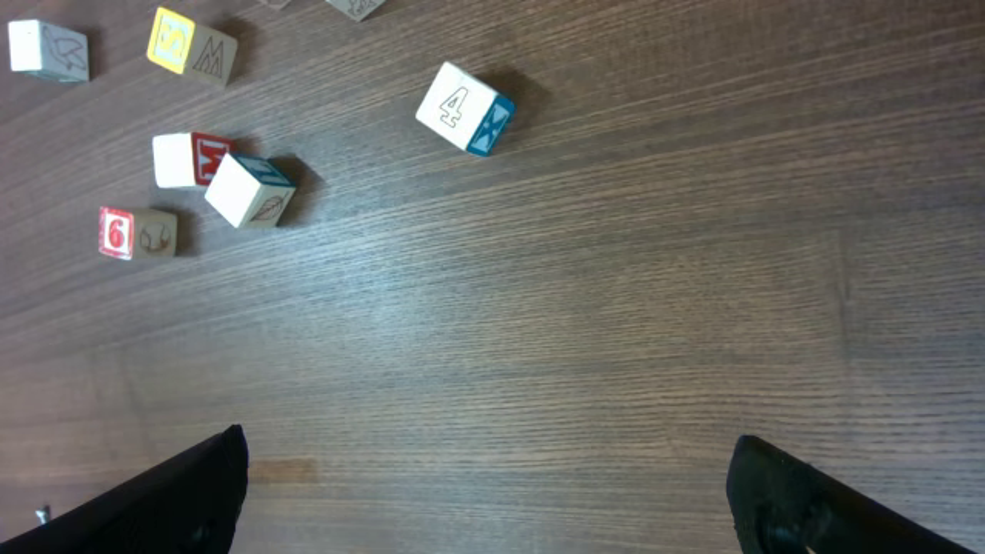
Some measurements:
Does the block at column 139, row 231 lie left or right of the jaws? Use a full sentence.
To center on the block at column 139, row 231, the arm must translate left.
How far in the gripper's pointing direction does the block at column 139, row 231 lie beyond the fingertips (millimetres)? Roughly is fine. Use a full sentence.
The forward distance from the fingertips along the tool axis to the block at column 139, row 231 is 216 mm.
In this picture, the cube at column 251, row 191 is left of the gripper or right? Use a full sentence.
The cube at column 251, row 191 is positioned to the gripper's left.
How far in front of the end effector tip, along its axis, is the cube at column 251, row 191 (millimetres)? Roughly is fine. Use a full sentence.
Depth-wise, along the approach, the cube at column 251, row 191 lies in front of the fingers by 191 mm.
